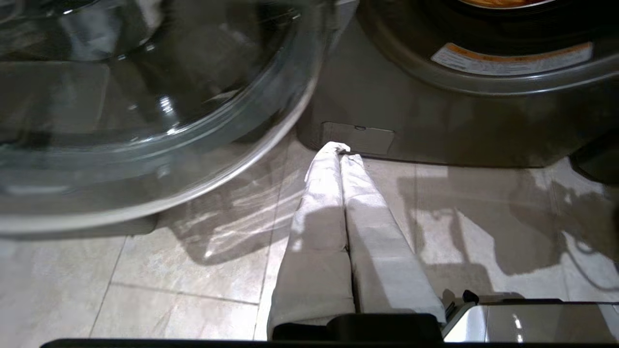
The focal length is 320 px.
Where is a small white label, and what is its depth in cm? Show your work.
Pixel: (471, 62)
Edges: (431, 59), (590, 58)
Size in the image = sqrt((590 - 431)^2 + (59 - 58)^2) = 159 px
Actual size ≈ 24.9 cm
Depth = focal length * actual size / size in the image = 320 * 24.9 / 159 = 50.1 cm
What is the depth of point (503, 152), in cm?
73.2
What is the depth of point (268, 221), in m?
0.75
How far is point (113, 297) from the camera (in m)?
0.68
